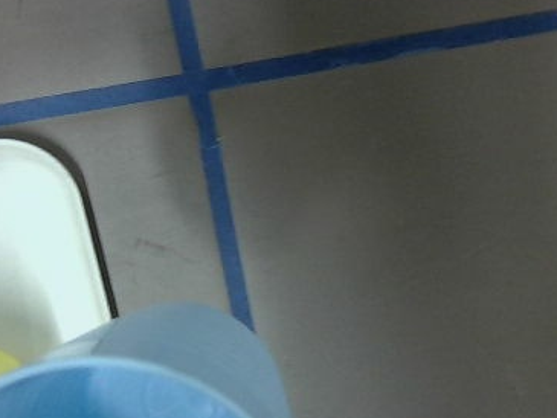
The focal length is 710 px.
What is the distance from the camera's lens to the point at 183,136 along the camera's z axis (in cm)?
33.8

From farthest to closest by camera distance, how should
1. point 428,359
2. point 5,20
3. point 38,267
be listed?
point 428,359 → point 38,267 → point 5,20

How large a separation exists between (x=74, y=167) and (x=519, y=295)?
0.237 m

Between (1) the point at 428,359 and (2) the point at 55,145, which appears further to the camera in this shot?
(1) the point at 428,359

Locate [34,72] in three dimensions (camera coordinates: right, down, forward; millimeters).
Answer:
(-113, -63, 323)

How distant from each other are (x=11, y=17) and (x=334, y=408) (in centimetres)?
25.5

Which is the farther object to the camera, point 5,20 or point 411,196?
point 411,196

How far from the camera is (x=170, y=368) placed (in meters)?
0.136

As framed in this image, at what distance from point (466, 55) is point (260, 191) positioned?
0.117m

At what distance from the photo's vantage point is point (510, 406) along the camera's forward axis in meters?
0.393

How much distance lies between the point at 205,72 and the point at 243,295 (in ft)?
0.371

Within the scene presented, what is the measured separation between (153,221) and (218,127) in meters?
0.057

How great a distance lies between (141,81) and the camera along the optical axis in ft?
1.082

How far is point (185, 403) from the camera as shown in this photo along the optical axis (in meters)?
0.218

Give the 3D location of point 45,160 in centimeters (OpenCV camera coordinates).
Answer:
(-11.0, -2.3, 32.8)

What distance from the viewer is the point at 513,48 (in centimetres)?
34.6

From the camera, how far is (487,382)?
388mm

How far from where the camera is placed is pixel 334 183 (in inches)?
13.86

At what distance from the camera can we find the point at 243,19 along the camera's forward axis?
32.8 centimetres

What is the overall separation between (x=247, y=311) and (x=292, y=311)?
0.076ft

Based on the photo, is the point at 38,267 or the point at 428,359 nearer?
the point at 38,267

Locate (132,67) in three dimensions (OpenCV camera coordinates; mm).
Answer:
(-68, -66, 328)

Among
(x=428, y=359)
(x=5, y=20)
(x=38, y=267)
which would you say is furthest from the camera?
(x=428, y=359)
